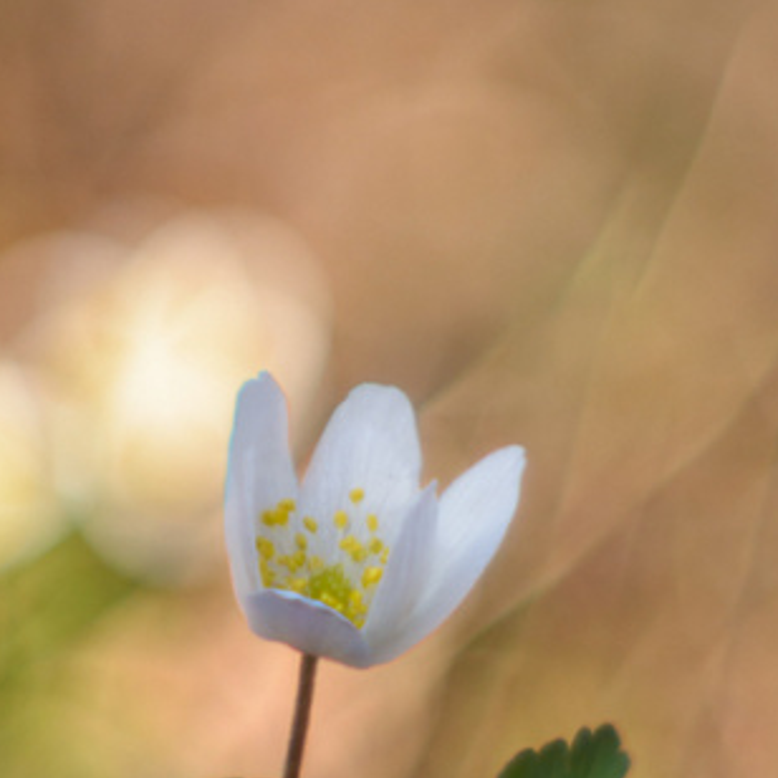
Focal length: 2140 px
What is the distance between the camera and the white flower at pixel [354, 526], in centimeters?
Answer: Its depth is about 16.3 centimeters.
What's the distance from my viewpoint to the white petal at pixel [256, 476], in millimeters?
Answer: The white petal at pixel [256, 476] sits about 149 millimeters away.
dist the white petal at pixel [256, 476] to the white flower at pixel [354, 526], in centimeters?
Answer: approx 1.6 centimeters
